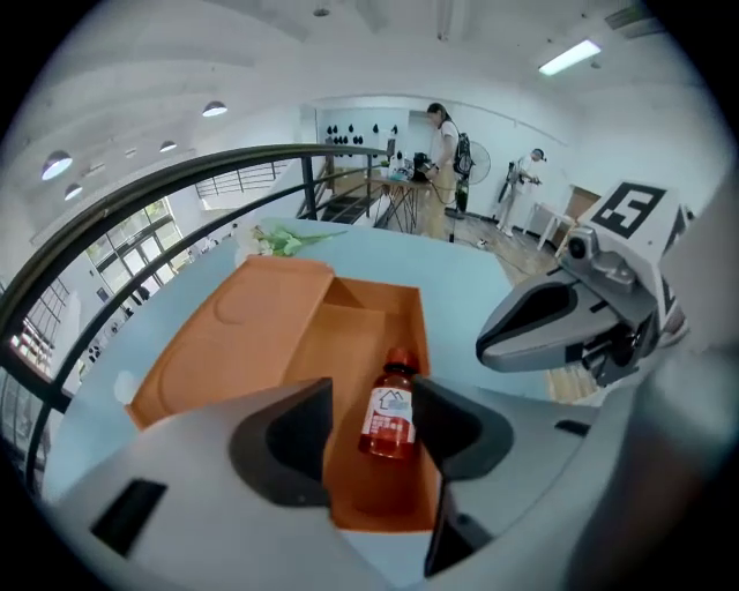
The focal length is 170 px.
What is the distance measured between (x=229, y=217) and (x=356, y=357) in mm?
727

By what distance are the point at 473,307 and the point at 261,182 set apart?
16.938 feet

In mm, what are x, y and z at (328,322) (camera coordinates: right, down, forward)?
(-58, 37, 239)

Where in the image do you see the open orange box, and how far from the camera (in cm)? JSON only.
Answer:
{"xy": [382, 312], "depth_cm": 25.9}

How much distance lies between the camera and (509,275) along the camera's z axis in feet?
5.81

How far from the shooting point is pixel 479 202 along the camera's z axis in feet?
9.88

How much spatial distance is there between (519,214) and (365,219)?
3139 millimetres

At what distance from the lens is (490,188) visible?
9.066 feet

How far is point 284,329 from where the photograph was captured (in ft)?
0.51

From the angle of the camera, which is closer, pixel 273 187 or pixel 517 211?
pixel 273 187

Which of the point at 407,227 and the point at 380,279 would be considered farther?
the point at 407,227

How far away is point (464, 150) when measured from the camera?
1236 mm

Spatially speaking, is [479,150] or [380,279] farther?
[479,150]

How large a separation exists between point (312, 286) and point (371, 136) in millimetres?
5524

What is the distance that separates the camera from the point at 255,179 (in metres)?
3.42

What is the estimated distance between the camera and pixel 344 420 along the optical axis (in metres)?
0.15

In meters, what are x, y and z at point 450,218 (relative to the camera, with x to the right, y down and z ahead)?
(1.582, -1.512, 3.052)

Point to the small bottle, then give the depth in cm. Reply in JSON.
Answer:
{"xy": [389, 410], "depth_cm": 12.6}

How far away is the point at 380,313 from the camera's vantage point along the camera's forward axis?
25.8 centimetres

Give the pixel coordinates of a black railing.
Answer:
(174, 191)
